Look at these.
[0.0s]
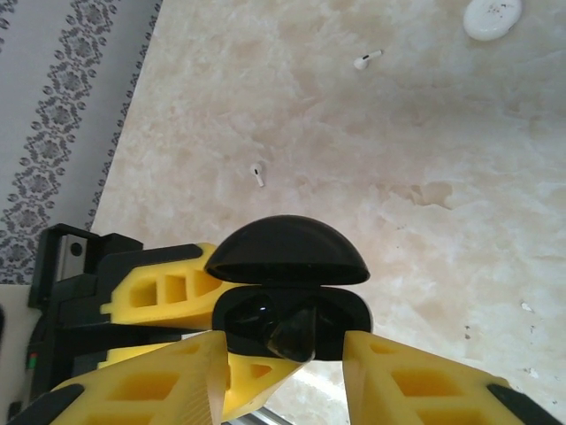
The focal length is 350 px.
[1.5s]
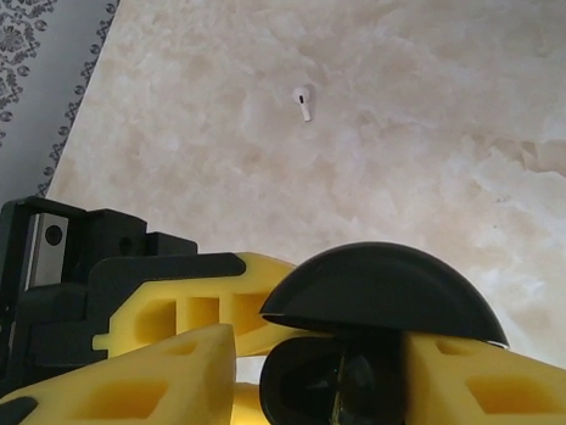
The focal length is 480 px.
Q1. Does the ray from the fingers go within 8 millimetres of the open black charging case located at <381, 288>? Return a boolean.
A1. False

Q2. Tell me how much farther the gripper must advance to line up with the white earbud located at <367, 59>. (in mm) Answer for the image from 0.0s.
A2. 372 millimetres.

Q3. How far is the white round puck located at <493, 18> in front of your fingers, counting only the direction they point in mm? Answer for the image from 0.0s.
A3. 315 millimetres.

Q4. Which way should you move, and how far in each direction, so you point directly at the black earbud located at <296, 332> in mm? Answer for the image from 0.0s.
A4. Right by 3 millimetres, then up by 1 millimetre.

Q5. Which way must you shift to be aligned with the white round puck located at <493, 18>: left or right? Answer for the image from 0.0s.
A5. Right.

